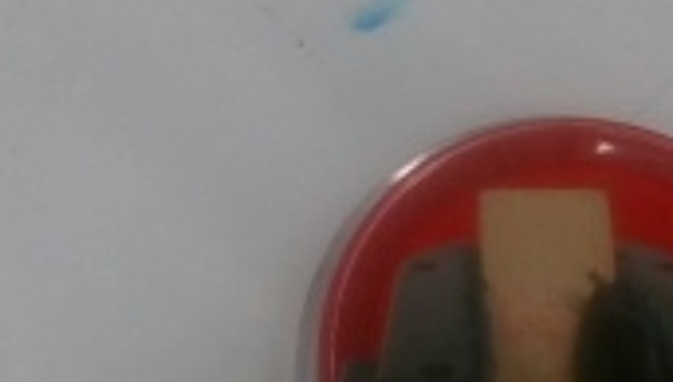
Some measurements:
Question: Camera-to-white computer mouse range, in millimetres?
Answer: I can't answer that: there isn't a white computer mouse in the photo.

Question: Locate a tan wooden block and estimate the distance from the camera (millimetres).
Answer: (545, 336), 95 mm

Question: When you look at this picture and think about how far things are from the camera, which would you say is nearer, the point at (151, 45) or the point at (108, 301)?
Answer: Of the point at (151, 45) and the point at (108, 301), the camera is closer to the point at (108, 301).

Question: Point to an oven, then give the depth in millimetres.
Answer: I don't see an oven.

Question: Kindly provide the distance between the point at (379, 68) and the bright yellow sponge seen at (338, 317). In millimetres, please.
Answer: There isn't a bright yellow sponge in this view.

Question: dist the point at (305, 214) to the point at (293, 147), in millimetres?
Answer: The point at (305, 214) and the point at (293, 147) are 12 mm apart.

